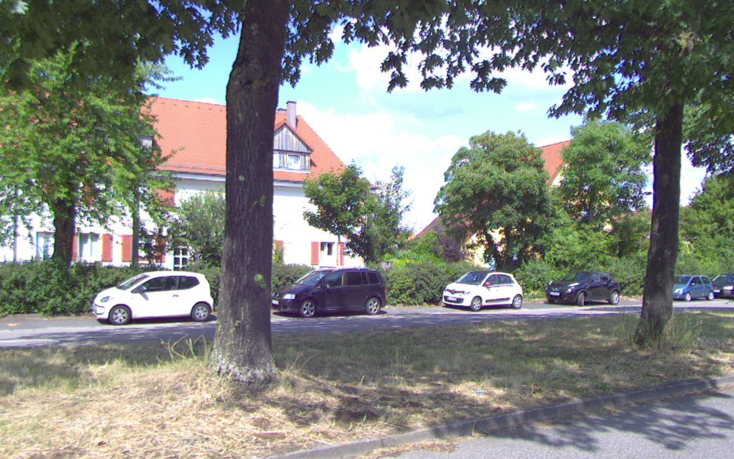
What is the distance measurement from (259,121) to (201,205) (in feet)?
54.7

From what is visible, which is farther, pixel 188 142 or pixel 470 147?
pixel 470 147

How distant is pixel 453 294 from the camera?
24.2 metres

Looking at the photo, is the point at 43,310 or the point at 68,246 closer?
the point at 43,310

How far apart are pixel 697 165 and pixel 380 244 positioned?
12.1 m

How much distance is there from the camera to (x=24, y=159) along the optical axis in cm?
1613

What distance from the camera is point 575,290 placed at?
27701mm

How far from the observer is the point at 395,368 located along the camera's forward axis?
7.12 meters

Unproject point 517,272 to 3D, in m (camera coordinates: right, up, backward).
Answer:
(7.85, -2.21, -31.08)

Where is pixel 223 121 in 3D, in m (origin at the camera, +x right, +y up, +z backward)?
(-1.32, 0.95, -5.22)

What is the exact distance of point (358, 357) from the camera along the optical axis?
26.0ft

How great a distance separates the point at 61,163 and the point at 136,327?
607 cm

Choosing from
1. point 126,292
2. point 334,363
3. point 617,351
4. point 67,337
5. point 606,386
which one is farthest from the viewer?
point 126,292

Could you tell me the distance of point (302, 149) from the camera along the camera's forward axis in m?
35.2

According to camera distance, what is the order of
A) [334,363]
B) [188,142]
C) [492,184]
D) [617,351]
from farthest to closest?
[188,142] → [492,184] → [617,351] → [334,363]

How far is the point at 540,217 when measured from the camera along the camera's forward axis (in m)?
30.6

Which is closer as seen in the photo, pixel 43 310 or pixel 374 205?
pixel 43 310

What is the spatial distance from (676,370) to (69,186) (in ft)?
56.7

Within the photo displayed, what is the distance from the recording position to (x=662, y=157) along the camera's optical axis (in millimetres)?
8920

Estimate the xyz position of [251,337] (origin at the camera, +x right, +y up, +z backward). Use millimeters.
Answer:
(-1043, -938, -5085)

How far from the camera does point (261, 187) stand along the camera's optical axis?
527 cm

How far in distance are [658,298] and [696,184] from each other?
3949 centimetres

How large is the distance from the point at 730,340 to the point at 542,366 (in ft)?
16.3
